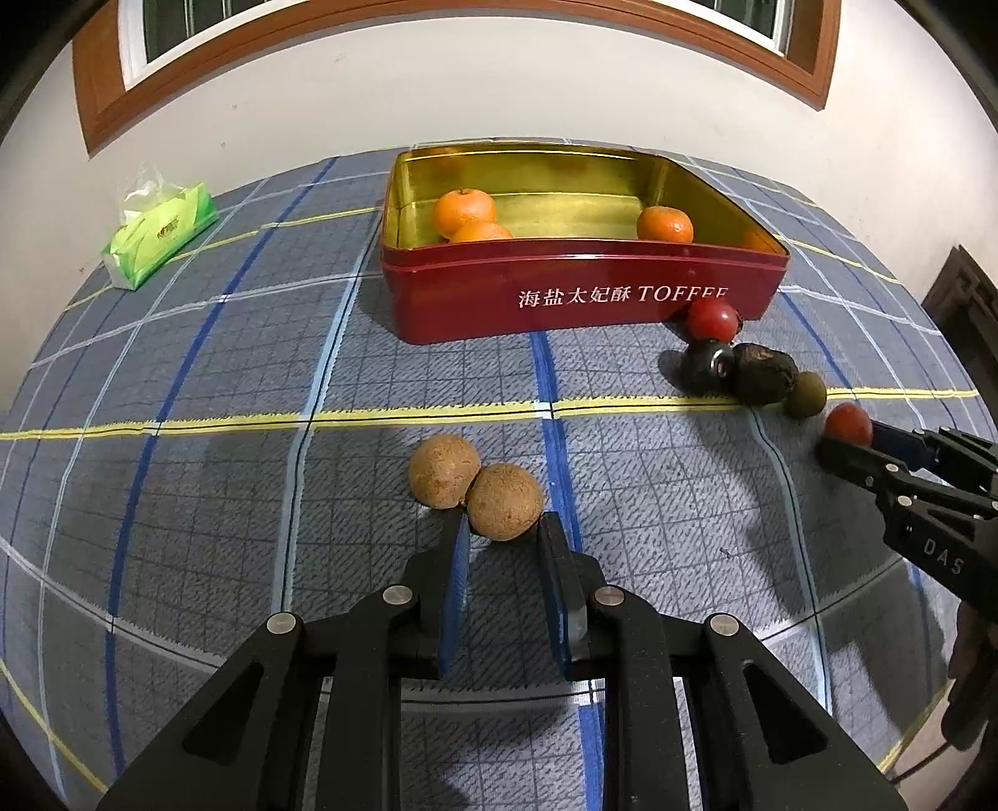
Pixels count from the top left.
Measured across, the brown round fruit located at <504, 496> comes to 2 centimeters.
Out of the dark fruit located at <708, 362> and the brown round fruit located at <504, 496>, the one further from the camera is the dark fruit.
